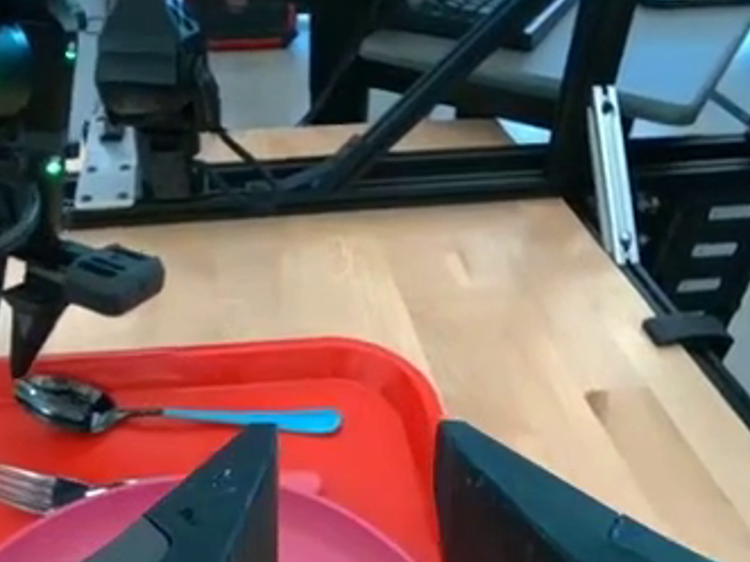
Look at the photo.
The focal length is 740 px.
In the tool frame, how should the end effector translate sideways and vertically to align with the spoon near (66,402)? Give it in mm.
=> Left by 149 mm, down by 133 mm.
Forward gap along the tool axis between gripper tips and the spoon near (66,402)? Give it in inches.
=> Around 12.3 in.
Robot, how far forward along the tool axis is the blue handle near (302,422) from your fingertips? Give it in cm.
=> Around 31.5 cm.
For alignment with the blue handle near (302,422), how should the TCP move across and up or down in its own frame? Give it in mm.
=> Left by 5 mm, down by 148 mm.
